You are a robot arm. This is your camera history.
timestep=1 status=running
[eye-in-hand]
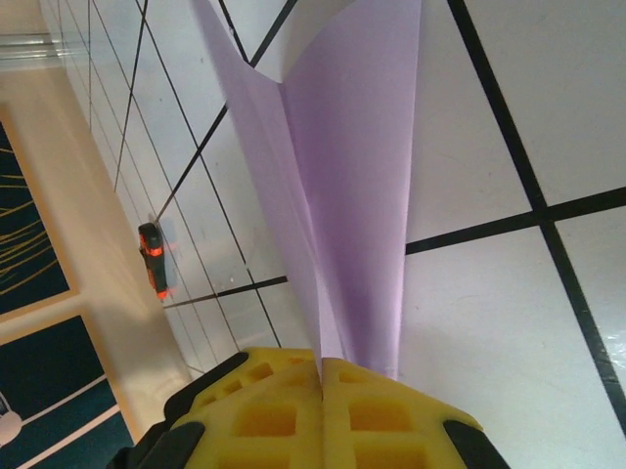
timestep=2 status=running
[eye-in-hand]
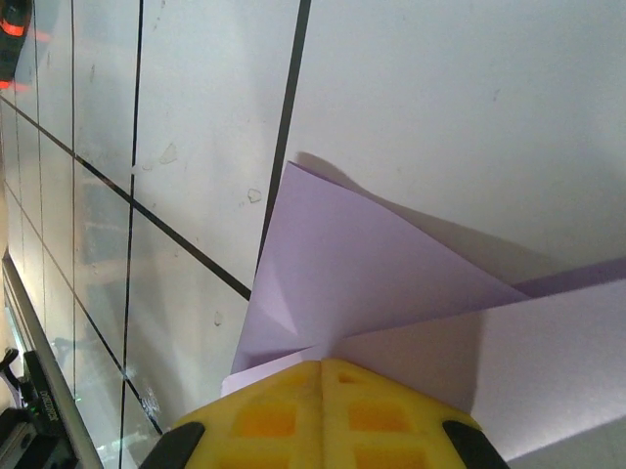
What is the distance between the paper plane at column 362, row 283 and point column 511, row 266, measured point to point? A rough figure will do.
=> 3 centimetres
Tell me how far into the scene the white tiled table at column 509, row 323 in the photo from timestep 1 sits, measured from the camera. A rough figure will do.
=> 11 centimetres
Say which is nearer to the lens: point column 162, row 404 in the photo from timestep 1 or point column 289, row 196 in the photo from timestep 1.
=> point column 289, row 196 in the photo from timestep 1
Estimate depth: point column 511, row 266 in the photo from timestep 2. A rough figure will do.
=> 6 centimetres
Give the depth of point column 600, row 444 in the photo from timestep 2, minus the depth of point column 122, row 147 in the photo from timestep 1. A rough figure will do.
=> -40 centimetres
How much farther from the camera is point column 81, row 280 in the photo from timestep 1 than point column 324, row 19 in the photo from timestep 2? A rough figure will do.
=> 54 centimetres
